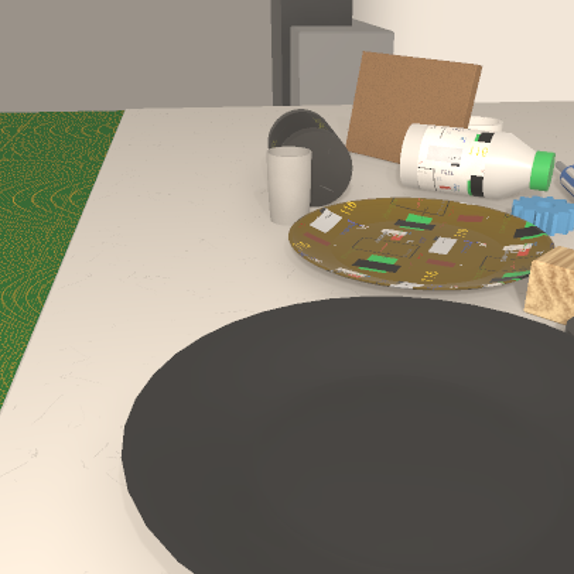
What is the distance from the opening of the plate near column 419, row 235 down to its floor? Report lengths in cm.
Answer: 0.9
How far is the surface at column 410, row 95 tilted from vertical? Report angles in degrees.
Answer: 13
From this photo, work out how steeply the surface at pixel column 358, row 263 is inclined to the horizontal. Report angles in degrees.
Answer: 2
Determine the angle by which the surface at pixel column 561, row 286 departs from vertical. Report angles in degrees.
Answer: 0
